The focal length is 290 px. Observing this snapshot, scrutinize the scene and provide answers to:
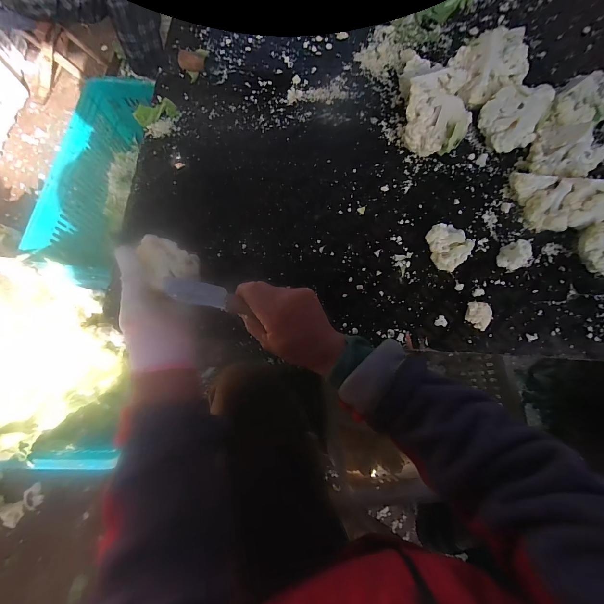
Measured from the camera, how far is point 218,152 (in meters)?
0.576

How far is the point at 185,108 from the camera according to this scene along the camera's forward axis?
60.7 centimetres

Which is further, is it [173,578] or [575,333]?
[575,333]

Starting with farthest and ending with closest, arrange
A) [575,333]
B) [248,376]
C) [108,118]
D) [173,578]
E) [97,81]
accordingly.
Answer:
[108,118] → [97,81] → [575,333] → [248,376] → [173,578]

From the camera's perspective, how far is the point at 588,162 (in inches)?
21.22

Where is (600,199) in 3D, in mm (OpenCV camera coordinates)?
(498, -171, 485)

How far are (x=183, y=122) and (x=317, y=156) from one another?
286 millimetres

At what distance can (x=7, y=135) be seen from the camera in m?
1.040

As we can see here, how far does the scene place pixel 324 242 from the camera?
1.726 ft

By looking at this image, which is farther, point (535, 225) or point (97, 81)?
point (97, 81)

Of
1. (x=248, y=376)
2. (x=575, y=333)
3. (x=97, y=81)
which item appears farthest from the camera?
(x=97, y=81)

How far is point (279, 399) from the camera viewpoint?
40.4 centimetres

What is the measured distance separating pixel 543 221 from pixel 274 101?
1.857 feet

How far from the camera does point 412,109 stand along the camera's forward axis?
1.700 ft

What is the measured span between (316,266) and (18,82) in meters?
1.387

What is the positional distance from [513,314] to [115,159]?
1.068m

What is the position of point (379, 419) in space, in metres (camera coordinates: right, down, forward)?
(0.080, 0.121, 0.299)

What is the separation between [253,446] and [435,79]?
28.34 inches

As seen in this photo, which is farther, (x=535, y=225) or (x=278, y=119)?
(x=278, y=119)

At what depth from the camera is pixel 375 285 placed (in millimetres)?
512

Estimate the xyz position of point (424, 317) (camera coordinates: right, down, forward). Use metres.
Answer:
(0.212, 0.027, 0.503)

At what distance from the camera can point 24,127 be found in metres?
1.056

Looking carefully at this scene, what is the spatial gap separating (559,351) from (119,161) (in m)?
1.168
